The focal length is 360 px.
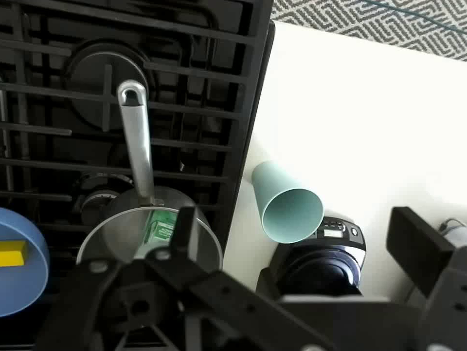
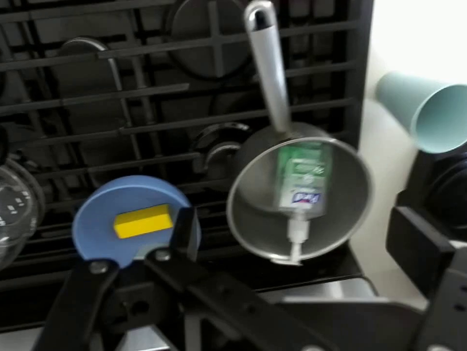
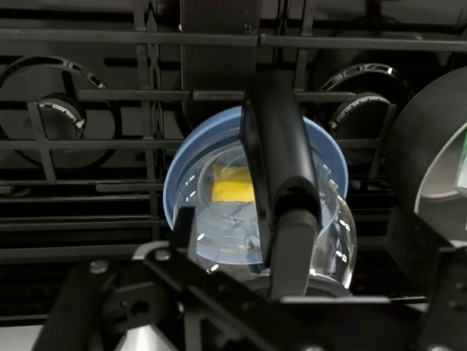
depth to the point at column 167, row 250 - 11.7 cm.
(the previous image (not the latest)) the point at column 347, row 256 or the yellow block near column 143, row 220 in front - The yellow block near column 143, row 220.
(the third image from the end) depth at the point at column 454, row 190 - 65.8 cm.
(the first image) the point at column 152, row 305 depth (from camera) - 11.5 cm.
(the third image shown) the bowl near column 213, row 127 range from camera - 29.9 cm.
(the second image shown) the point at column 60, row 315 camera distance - 8.7 cm.
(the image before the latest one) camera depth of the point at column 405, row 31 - 48.2 cm.
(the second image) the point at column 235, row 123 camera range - 54.6 cm.
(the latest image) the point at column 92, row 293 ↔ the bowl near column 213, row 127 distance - 21.8 cm.
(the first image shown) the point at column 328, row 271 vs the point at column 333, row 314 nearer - The point at column 333, row 314.
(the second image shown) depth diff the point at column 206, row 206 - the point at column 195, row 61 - 12.0 cm.
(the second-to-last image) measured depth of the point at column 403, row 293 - 74.6 cm.
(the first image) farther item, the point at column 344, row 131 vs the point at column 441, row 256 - The point at column 344, row 131.
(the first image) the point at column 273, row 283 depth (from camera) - 63.2 cm.
